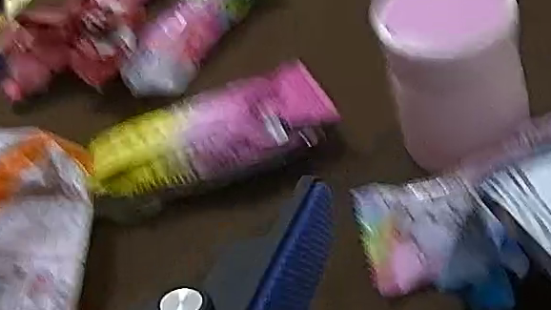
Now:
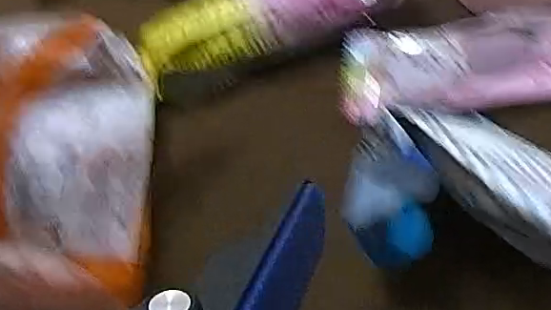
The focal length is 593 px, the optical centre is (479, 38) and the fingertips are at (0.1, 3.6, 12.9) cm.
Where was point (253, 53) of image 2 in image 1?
[173, 184]
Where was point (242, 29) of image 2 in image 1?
[164, 160]
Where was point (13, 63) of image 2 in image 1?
out of view
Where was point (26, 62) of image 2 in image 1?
out of view
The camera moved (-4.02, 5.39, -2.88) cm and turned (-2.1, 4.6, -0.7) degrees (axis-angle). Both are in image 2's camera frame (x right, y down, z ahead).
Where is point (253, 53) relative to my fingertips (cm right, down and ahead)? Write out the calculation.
Match in image 1: (173, 184)
Lens distortion: too large to triangulate
Estimated depth ≈ 23.5 cm
Right of the camera ≈ -9.5 cm
Down from the camera ≈ 0.6 cm
From the fingertips = (right, down, depth) - fingertips = (-9.5, 0.6, 23.5) - (0.1, 3.6, 12.9) = (-9.6, -3.0, 10.6) cm
Is that point where the fingertips would close? no
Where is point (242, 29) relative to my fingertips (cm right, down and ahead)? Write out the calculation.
Match in image 1: (164, 160)
Lens distortion: too large to triangulate
Estimated depth ≈ 23.4 cm
Right of the camera ≈ -9.9 cm
Down from the camera ≈ -0.4 cm
From the fingertips = (right, down, depth) - fingertips = (-9.9, -0.4, 23.4) - (0.1, 3.6, 12.9) = (-10.0, -4.0, 10.5) cm
Is that point where the fingertips would close? no
